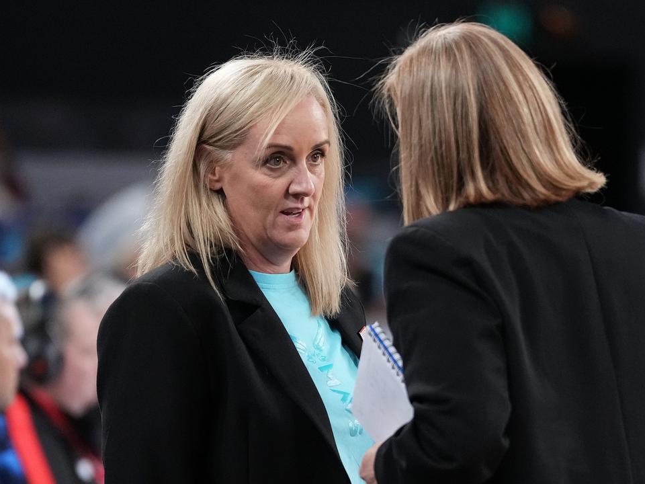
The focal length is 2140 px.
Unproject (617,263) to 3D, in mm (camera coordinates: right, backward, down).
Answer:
(482, -3487, 35)

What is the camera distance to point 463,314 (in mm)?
3188

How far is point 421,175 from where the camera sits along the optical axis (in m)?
3.57

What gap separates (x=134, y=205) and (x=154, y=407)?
767 cm

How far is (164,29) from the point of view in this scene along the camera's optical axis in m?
15.6

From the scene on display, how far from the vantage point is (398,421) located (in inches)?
135

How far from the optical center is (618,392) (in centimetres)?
337

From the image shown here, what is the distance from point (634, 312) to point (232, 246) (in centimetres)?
98

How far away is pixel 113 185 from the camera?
1480 centimetres

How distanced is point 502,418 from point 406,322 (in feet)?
0.79

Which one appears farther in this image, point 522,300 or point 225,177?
point 225,177

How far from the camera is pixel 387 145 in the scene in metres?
15.8

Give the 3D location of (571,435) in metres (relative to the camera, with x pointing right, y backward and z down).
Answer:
(0.38, -3.27, 0.30)

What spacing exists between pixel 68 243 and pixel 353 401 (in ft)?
23.2

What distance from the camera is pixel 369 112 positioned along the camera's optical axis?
53.3ft

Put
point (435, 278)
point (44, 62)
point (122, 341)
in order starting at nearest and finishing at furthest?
point (435, 278), point (122, 341), point (44, 62)

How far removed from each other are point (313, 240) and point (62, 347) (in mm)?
3169

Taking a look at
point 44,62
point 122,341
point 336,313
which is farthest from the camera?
point 44,62

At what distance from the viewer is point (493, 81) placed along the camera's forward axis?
3491 millimetres

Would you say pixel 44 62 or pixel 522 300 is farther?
pixel 44 62

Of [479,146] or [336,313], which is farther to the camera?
[336,313]

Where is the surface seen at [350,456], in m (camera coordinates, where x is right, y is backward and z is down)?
(0.05, -4.10, 0.41)

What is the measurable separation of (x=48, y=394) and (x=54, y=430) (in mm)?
332
